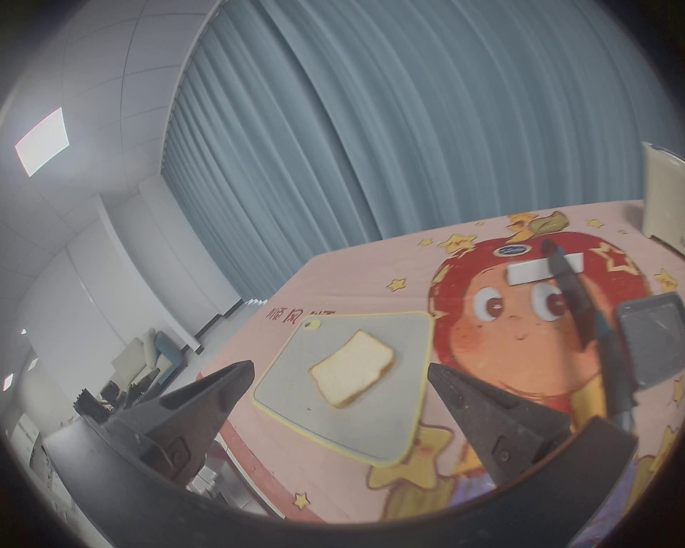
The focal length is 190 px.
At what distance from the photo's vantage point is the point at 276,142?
3.313 feet

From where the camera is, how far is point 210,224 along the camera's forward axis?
6.939 feet

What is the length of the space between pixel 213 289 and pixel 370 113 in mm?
3356

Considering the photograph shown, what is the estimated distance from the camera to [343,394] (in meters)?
0.188

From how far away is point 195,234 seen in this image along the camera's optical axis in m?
2.609

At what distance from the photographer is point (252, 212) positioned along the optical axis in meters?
1.547

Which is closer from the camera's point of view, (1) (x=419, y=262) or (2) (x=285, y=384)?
(2) (x=285, y=384)

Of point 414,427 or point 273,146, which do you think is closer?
point 414,427

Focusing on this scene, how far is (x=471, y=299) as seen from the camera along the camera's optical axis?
22.2cm

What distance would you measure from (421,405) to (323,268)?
472 mm

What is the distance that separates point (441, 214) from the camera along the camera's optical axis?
0.870 metres

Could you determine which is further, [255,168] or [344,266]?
[255,168]

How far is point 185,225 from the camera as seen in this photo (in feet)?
8.176

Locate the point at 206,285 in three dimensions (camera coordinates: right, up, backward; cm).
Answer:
(-235.3, -20.5, -275.3)

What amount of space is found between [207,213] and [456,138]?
2635mm

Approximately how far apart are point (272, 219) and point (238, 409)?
4.843 ft

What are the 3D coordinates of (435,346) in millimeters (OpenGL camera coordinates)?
(109, -87, -197)
